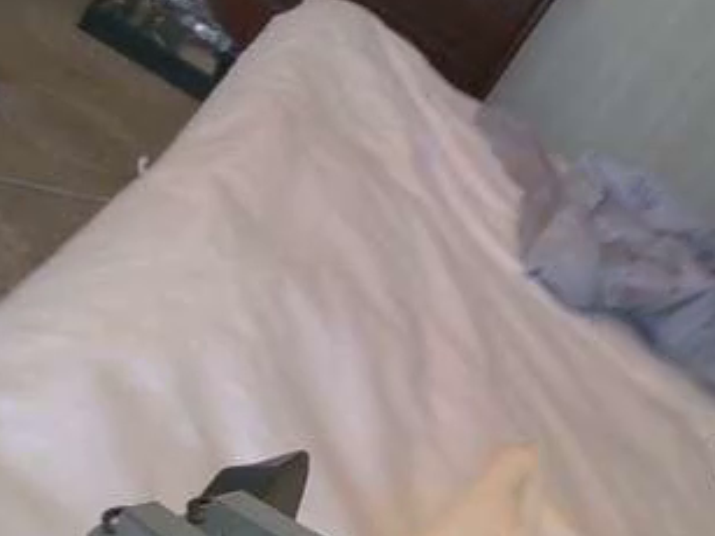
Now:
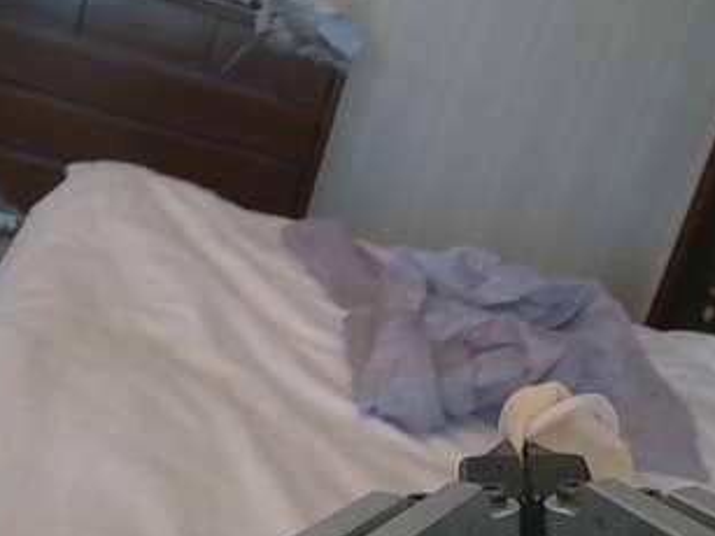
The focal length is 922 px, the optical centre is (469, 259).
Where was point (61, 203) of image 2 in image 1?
[299, 20]
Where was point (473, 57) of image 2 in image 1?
[677, 21]
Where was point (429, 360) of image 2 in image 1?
[596, 248]
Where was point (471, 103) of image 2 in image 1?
[659, 65]
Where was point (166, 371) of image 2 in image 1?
[378, 178]
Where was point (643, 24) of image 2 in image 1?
out of view
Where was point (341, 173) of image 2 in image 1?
[514, 92]
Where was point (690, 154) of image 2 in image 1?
out of view
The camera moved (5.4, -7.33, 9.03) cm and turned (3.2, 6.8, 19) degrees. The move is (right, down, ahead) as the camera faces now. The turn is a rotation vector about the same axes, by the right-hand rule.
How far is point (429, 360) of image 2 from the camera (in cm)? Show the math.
Same point in image 1: (596, 248)
Lens distortion: small
Corrected for the turn = (596, 248) rotated by (-3.2, -6.8, -19) degrees = (486, 276)
Shift in y = 276 − 360 = -84 px
Pixels from centre = 276 − 259 = 17 px
Depth = (focal length × move down − pixels from centre × move ahead) ÷ shift = (922 × (-7.33) − 17 × 9.03) ÷ (-84) = (-6758.26 − 153.51) ÷ (-84) = -6911.77 ÷ (-84) = 82.3 cm
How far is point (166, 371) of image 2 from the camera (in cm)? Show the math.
Same point in image 1: (378, 178)
Lens distortion: small
Corrected for the turn = (378, 178) rotated by (-3.2, -6.8, -19) degrees = (255, 281)
Shift in y = 281 − 371 = -90 px
Pixels from centre = 281 − 259 = 22 px
Depth = (focal length × move down − pixels from centre × move ahead) ÷ shift = (922 × (-7.33) − 22 × 9.03) ÷ (-90) = (-6758.26 − 198.66) ÷ (-90) = -6956.92 ÷ (-90) = 77.3 cm
